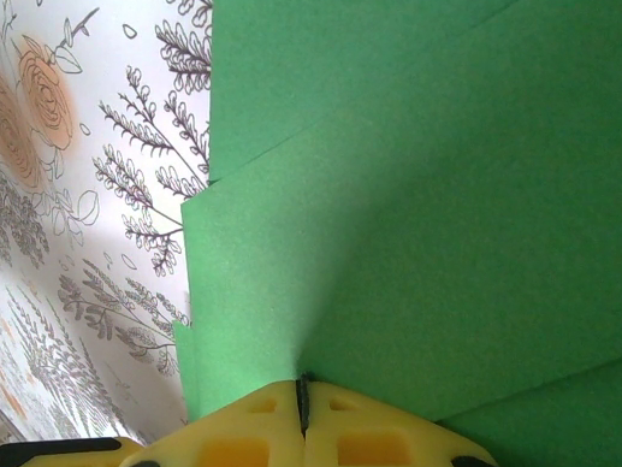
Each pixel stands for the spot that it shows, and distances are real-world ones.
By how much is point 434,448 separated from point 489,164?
0.130 feet

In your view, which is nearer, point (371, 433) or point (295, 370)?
point (371, 433)

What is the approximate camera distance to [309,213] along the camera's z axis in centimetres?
7.3

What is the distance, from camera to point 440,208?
0.06m

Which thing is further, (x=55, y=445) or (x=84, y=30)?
(x=55, y=445)

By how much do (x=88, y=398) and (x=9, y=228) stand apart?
0.09 metres

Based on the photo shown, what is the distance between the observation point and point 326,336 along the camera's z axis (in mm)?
81

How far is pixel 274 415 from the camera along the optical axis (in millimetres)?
75

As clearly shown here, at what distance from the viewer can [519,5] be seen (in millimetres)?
45

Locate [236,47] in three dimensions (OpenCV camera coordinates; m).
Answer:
(-0.011, -0.028, 0.069)

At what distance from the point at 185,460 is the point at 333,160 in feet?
0.15

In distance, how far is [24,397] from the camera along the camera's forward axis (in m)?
0.39

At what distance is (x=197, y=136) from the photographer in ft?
0.28

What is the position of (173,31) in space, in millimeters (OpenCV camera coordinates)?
(-23, -34, 77)

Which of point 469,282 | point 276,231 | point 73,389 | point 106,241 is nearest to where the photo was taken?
point 469,282

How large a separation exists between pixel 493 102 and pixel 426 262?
22 mm

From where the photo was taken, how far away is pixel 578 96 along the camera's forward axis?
0.147ft

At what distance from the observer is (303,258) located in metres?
0.08

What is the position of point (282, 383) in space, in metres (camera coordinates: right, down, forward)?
(-0.005, 0.028, 0.087)

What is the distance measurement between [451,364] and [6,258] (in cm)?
23.5

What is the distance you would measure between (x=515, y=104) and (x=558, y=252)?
0.02m

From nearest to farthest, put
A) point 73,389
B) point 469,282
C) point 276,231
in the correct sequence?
point 469,282, point 276,231, point 73,389

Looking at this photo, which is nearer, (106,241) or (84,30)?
(84,30)
